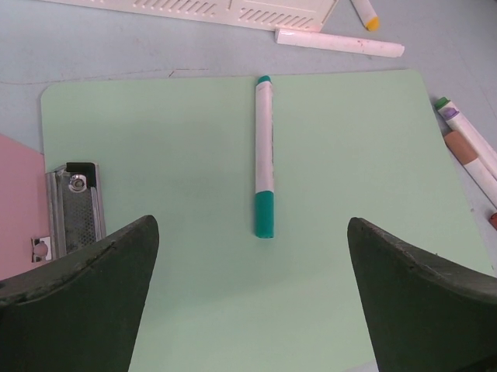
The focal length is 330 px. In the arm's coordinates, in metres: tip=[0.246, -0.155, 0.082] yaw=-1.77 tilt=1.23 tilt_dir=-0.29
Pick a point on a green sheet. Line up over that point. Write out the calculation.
Green sheet: at (253, 308)
Going straight down, the gripper lands at: (223, 250)
Error right in the image ≈ 0.020 m
Error up in the image ≈ -0.036 m
Image right, in the arm's axes = (cos(yaw), sin(yaw)) = (cos(-1.77), sin(-1.77)) = (-0.198, -0.980)
Image up, in the arm's axes = (-sin(yaw), cos(yaw)) = (0.980, -0.198)
Move = error right × image right + error up × image up = 0.020 × (-0.198, -0.980) + (-0.036) × (0.980, -0.198) = (-0.039, -0.012) m
New position = tip + move = (0.246, -0.155) + (-0.039, -0.012) = (0.207, -0.167) m
Distance to move = √((-0.039)² + (-0.012)²) = 0.041 m
Lined up before the move (within 0.02 m)? 0.041 ≥ 0.02, so no
